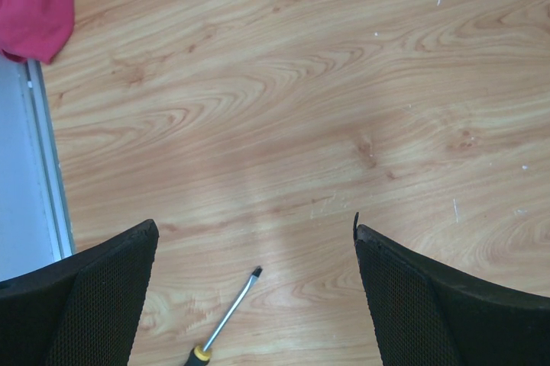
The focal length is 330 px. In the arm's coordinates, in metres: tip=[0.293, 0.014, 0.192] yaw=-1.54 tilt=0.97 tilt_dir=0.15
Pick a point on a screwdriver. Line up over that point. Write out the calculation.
Screwdriver: pixel (201, 352)
Going straight down, the gripper lands at: (286, 221)
Gap right in the image ≈ -0.080 m
Gap up in the image ≈ -0.130 m
Image right, in the arm's axes = (cos(yaw), sin(yaw)) = (cos(-1.54), sin(-1.54)) = (0.031, -1.000)
Image up, in the arm's axes = (-sin(yaw), cos(yaw)) = (1.000, 0.031)
Move = gap right × image right + gap up × image up = -0.080 × (0.031, -1.000) + (-0.130) × (1.000, 0.031) = (-0.132, 0.076) m
Target = tip + move = (0.293, 0.014) + (-0.132, 0.076) = (0.161, 0.090) m
Distance to move = √((-0.132)² + 0.076²) = 0.152 m
Lined up already (within 0.02 m)? 0.152 ≥ 0.02, so no
